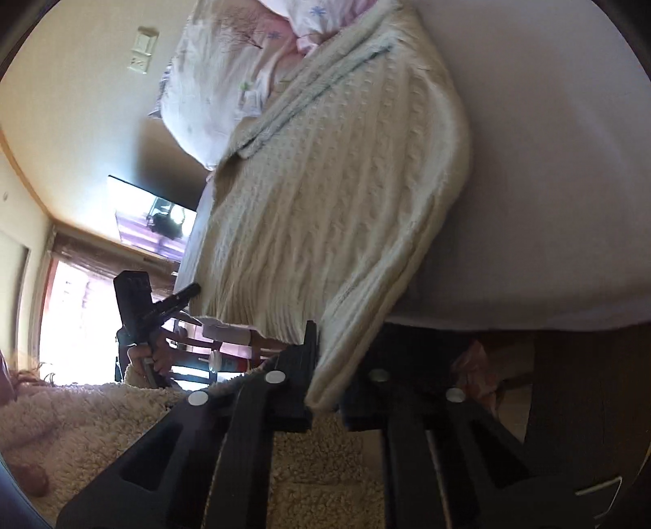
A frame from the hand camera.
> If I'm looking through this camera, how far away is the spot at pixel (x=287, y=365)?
about 8.7cm
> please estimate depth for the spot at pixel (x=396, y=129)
about 13.4cm
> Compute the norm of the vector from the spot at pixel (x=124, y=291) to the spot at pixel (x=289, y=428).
about 39.3cm
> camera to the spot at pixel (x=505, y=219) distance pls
about 7.9cm
